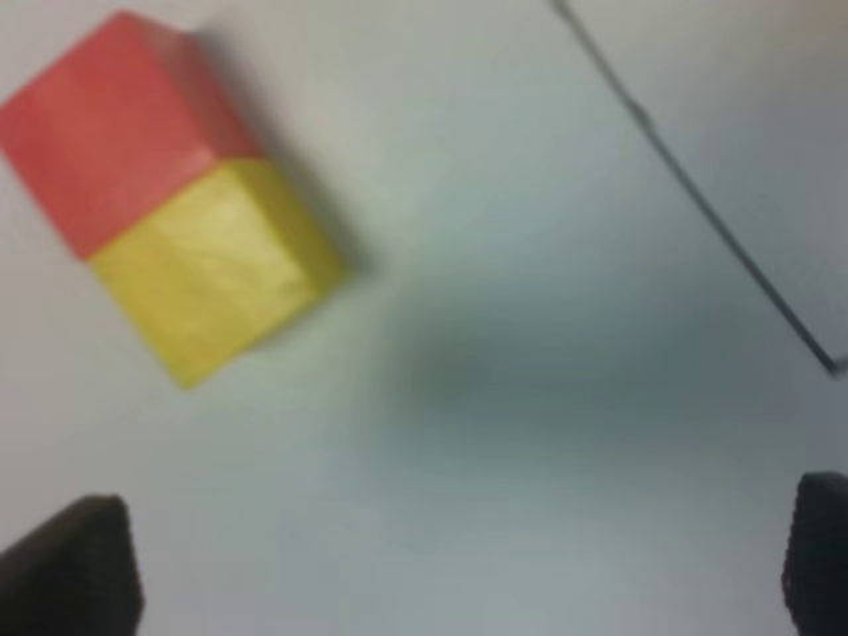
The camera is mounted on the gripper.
(1) Tell me if the yellow cube would slide into a 4.1 inches opening without touching the sides. Return a boolean.
Solution: true
(2) What depth would a depth sensor at the camera report for the red block? [inches] Tell me briefly.
Solution: About 6.7 inches.
